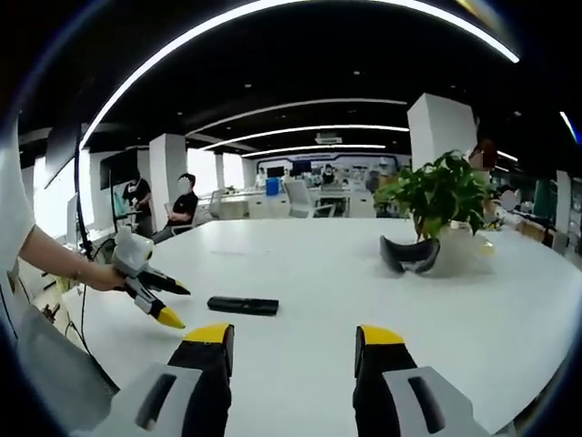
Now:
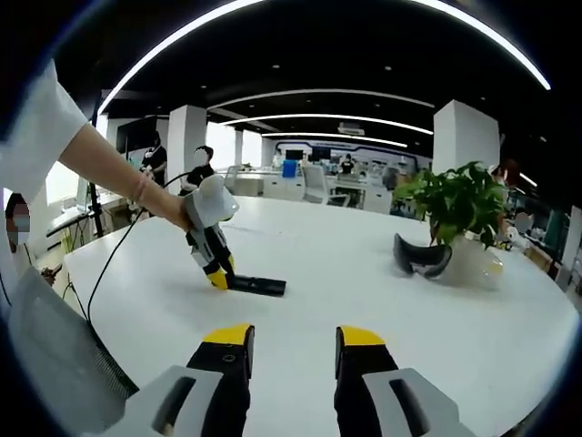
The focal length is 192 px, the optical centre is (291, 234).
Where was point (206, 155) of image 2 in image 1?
[189, 182]
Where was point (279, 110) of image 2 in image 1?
[256, 129]
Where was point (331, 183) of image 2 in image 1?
[315, 195]
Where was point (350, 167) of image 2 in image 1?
[332, 177]
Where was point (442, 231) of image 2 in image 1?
[427, 226]
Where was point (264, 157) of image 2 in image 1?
[246, 178]
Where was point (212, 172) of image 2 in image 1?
[195, 200]
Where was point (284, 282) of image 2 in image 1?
[276, 301]
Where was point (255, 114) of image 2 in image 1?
[232, 135]
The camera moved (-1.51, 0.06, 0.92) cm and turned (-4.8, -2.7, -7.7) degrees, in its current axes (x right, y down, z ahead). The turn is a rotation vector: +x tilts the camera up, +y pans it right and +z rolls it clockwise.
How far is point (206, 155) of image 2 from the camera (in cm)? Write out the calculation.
Match in image 1: (189, 182)
Lens distortion: too large to triangulate
Depth by eye ≈ 203.8 cm
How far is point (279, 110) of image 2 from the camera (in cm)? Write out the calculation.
Match in image 1: (256, 129)
Lens distortion: too large to triangulate
Depth by eye ≈ 412.8 cm
